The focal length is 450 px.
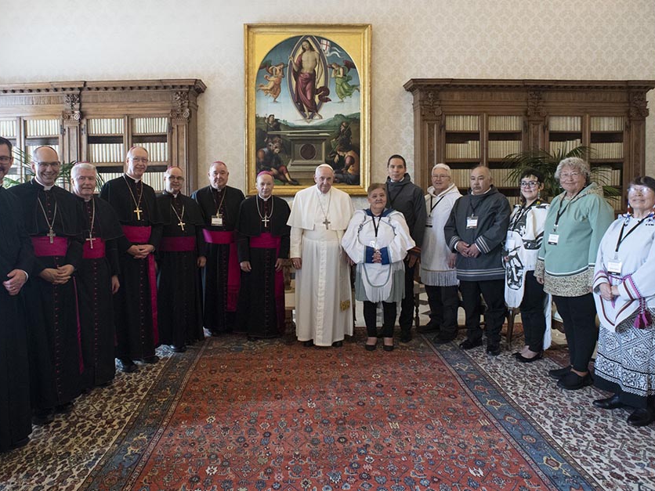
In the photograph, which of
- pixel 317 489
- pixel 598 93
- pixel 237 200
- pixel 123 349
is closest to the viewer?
pixel 317 489

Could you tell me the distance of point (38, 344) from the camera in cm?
284

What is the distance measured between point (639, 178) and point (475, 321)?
2052mm

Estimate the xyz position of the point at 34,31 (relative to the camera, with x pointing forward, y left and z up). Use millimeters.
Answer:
(6754, 4524, 3308)

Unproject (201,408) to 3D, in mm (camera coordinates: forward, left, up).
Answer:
(3165, 895, -1158)

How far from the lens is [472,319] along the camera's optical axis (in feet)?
15.2

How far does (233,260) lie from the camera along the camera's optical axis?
5.00 metres

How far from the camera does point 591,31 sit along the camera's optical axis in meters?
7.35

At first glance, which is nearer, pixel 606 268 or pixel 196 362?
pixel 606 268

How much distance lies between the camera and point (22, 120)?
6.56 metres

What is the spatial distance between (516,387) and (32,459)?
3372mm

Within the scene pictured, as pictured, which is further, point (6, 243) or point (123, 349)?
point (123, 349)

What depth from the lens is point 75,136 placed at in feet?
21.5

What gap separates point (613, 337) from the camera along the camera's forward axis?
3.17 metres

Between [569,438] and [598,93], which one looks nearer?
[569,438]

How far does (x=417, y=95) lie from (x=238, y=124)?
2.78 meters

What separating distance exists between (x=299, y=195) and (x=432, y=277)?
1.70 m

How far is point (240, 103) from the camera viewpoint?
23.0ft

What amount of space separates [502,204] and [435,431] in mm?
2319

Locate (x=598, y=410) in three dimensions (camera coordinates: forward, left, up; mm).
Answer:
(3237, -1877, -1149)

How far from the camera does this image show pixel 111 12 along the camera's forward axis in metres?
6.80

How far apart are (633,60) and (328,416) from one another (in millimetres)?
7687

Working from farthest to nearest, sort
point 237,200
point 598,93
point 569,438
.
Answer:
point 598,93 → point 237,200 → point 569,438
